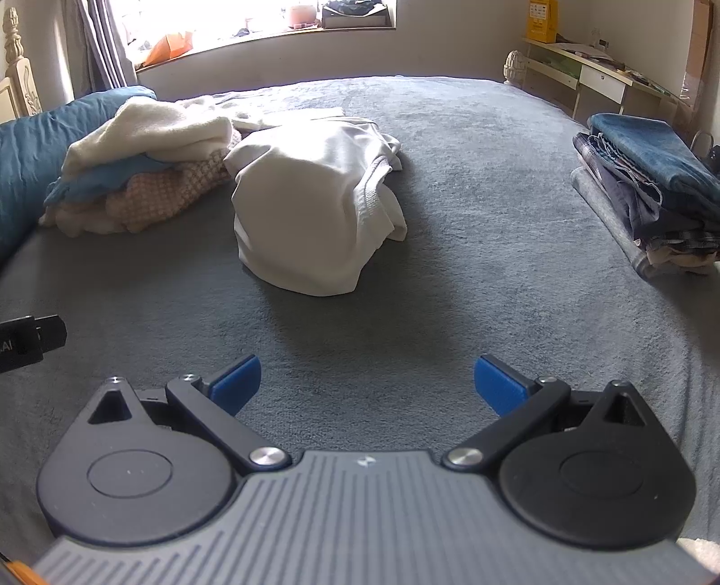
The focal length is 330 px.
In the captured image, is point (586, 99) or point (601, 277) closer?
point (601, 277)

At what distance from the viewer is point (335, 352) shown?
0.31 m

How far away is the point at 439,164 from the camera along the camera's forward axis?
535 mm

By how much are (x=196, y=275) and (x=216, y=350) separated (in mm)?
121

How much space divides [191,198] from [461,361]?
1.476ft

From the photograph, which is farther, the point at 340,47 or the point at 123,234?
the point at 340,47

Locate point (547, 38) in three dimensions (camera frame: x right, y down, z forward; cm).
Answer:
(103.6, -141.7, 131.2)

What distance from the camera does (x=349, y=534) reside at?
0.133ft

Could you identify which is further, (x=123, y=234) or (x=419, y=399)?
(x=123, y=234)

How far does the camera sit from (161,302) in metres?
0.35

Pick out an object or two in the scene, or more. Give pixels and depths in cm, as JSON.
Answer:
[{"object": "bed", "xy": [473, 234], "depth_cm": 41.1}]

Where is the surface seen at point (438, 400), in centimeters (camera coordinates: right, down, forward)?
(6.1, 9.6, 26.9)

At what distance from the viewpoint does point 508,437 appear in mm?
64

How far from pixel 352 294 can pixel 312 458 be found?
295mm

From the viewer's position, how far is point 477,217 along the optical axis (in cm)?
43.7

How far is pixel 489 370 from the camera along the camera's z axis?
4.78 inches

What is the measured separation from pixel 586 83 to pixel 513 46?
0.67 m

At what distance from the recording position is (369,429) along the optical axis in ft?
0.84
